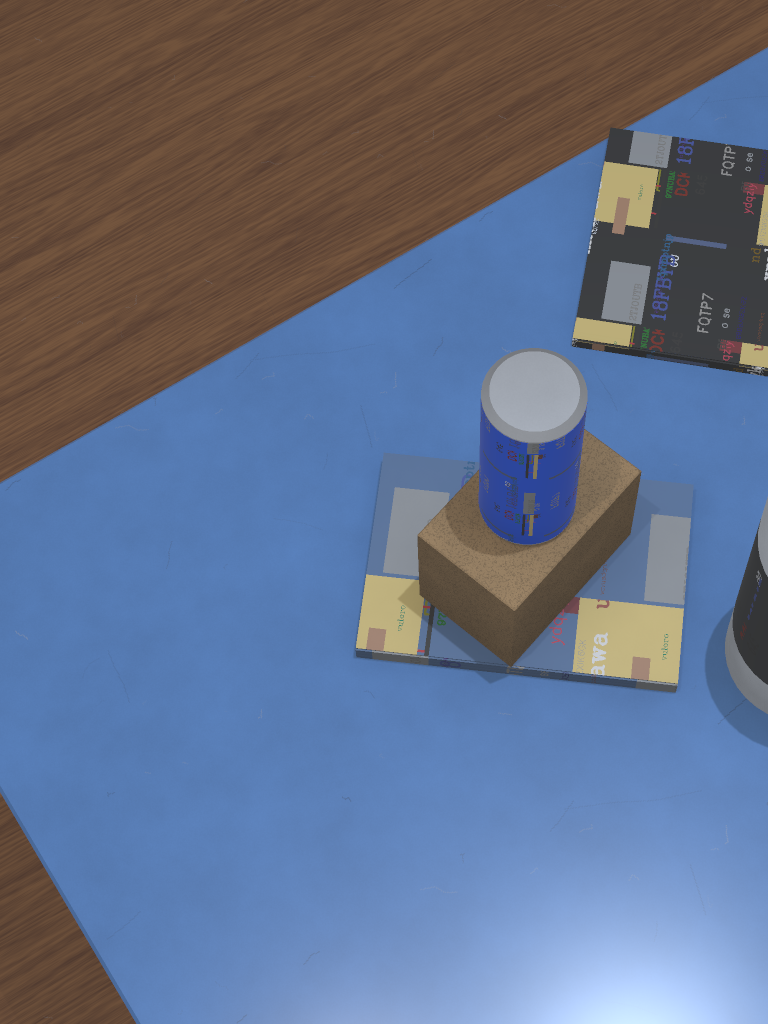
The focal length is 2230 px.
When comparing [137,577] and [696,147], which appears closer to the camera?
[137,577]

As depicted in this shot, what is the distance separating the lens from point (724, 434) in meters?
1.35

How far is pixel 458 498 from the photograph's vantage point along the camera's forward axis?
4.024 ft

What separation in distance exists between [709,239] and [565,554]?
0.29 metres

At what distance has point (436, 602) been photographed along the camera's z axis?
1.28 m

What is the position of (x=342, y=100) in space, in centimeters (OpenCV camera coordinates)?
(-4.6, -45.9, 248.1)

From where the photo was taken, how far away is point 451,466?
1.33 metres

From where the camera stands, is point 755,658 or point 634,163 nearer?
point 755,658

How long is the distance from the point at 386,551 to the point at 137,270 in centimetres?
115.6

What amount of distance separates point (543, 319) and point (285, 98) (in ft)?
3.84

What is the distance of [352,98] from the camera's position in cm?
248.2

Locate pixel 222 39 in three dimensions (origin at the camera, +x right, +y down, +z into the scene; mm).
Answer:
(-183, -535, 2520)

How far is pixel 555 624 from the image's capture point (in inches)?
50.71

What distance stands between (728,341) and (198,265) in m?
1.12

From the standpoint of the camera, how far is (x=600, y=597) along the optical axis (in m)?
1.29

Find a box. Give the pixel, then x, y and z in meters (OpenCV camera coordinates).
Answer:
(519, 576), at (0.073, 0.035, 1.206)

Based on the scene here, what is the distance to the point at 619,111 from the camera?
2464 millimetres

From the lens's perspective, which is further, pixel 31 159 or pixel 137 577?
pixel 31 159
